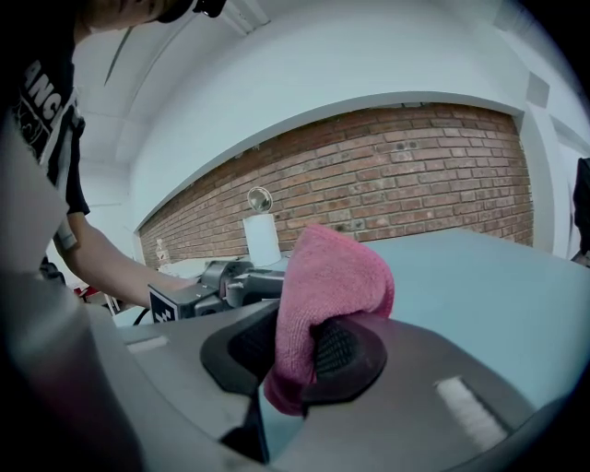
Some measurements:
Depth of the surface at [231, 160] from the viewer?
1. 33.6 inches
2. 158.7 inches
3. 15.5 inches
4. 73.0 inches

1.

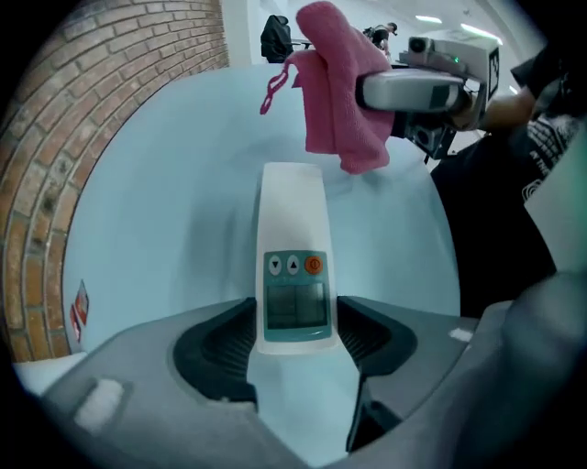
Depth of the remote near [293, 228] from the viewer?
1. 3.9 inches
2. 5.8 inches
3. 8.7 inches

1.

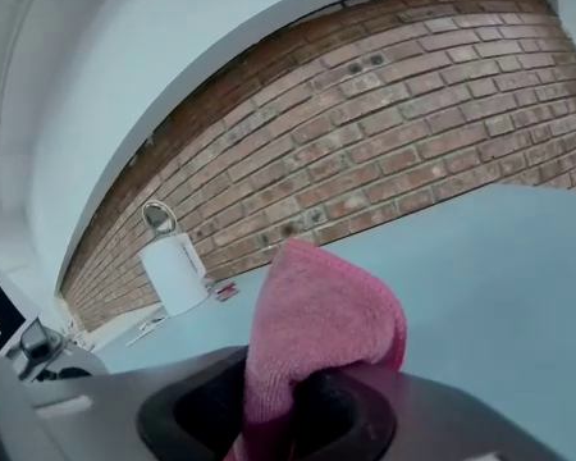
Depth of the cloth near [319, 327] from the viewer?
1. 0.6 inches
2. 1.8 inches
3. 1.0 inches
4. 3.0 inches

4.

